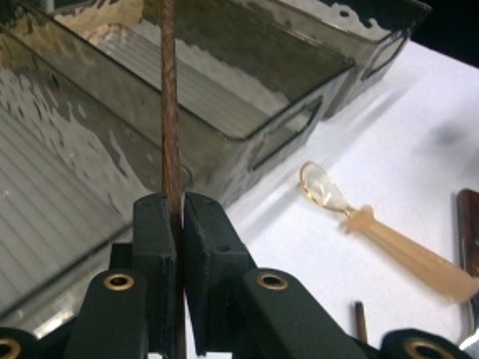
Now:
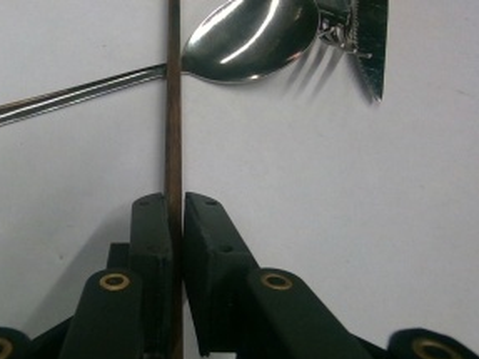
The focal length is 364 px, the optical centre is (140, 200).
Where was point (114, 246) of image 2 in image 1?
on the gripper
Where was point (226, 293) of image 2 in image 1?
on the gripper
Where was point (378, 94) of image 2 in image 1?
out of view
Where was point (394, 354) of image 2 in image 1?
on the gripper
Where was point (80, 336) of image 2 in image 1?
on the gripper
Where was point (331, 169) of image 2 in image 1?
out of view
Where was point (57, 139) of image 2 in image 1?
out of view
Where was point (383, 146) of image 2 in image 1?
out of view
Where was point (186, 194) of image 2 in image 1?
on the gripper
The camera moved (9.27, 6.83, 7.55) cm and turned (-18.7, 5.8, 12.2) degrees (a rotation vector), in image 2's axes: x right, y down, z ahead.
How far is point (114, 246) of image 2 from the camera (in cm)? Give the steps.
Match in image 1: it moves with the camera, so can't triangulate
Depth ≈ 8.9 cm
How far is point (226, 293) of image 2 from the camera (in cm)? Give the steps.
Match in image 1: it moves with the camera, so can't triangulate
Depth ≈ 7.5 cm
